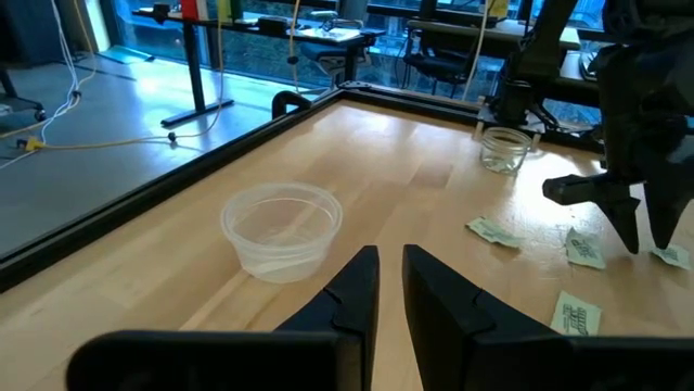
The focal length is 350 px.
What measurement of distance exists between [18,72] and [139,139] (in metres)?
2.261

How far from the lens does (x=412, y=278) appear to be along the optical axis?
0.296ft

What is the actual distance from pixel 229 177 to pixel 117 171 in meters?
2.127

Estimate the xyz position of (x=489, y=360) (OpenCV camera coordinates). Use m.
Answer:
(0.020, 0.023, 0.051)

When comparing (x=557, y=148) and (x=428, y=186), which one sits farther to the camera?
(x=557, y=148)

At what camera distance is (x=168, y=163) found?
230.5 centimetres

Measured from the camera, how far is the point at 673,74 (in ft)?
0.914

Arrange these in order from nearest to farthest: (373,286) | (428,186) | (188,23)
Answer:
(373,286), (428,186), (188,23)

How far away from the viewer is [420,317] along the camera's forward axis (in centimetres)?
8.5

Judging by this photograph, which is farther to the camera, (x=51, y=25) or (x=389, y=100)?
(x=51, y=25)

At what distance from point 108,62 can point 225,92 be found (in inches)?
71.57

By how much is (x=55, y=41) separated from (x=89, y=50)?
17.38 inches

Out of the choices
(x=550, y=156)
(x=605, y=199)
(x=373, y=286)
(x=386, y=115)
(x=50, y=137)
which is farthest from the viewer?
(x=50, y=137)

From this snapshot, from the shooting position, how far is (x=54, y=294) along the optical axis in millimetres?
283

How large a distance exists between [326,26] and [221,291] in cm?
240.3

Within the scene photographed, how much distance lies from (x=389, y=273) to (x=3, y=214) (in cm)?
222.4

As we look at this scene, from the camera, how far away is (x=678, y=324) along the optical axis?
0.314 m

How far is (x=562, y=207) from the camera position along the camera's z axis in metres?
0.474

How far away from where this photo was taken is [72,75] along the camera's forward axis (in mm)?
3625

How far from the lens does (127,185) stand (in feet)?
6.682

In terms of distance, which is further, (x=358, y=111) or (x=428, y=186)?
(x=358, y=111)

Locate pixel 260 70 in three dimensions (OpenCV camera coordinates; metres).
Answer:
(-0.933, -1.339, 3.652)

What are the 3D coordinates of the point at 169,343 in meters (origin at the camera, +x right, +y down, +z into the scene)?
(-0.018, 0.015, 0.035)
